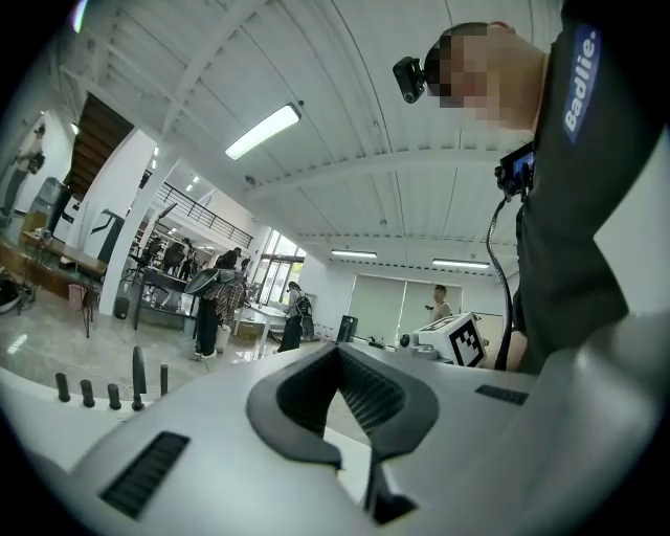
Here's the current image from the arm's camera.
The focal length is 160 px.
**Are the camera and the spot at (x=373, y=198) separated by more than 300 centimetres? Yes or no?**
No

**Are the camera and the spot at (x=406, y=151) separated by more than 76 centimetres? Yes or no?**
Yes

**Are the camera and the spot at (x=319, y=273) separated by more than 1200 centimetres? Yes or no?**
No

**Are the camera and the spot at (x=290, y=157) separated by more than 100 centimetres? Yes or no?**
Yes

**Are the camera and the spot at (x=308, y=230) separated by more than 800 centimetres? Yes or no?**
No

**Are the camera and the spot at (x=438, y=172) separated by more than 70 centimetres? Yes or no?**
Yes

